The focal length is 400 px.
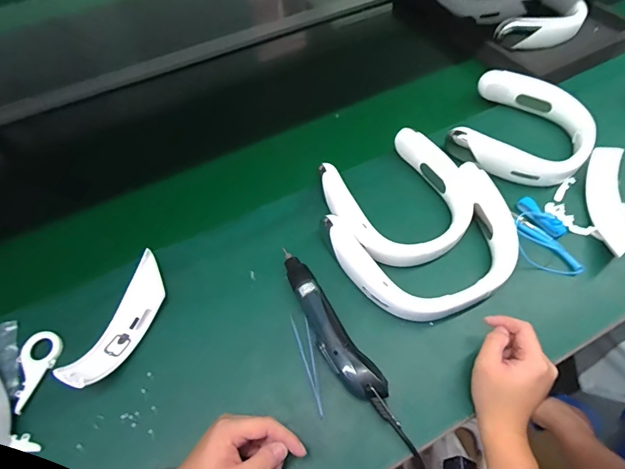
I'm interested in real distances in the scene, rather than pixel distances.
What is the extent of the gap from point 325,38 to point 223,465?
1.997 metres

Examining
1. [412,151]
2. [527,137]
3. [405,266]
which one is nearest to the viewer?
[405,266]

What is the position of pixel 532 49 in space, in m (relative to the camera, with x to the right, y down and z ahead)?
(0.432, -0.362, 0.780)

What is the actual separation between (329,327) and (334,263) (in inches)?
4.20

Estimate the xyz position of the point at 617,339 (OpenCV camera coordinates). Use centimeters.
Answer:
(58.6, 20.1, 74.9)

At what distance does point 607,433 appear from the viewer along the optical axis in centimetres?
110.4

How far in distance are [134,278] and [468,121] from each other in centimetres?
61.2

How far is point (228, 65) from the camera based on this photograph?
74.15 inches

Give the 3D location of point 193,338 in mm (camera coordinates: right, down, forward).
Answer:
(-153, 134, 515)

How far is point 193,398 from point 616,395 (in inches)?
31.99

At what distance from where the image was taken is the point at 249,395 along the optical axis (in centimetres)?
47.4

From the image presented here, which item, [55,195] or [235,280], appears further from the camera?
[55,195]

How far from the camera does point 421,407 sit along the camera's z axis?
0.463m

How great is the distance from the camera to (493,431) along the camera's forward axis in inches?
16.17

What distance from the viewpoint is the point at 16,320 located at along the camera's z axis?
52.5 centimetres

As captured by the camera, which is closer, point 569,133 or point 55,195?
point 569,133

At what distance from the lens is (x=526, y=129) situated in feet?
2.332

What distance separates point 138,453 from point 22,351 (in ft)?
0.657

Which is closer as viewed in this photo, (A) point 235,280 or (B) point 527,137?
(A) point 235,280

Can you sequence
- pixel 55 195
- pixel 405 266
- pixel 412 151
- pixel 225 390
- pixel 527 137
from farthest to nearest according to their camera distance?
pixel 55 195 > pixel 527 137 > pixel 412 151 > pixel 405 266 > pixel 225 390

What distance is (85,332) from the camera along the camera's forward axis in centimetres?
50.9

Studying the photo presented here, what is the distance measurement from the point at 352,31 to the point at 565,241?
67.91 inches

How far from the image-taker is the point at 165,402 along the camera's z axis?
0.473 metres
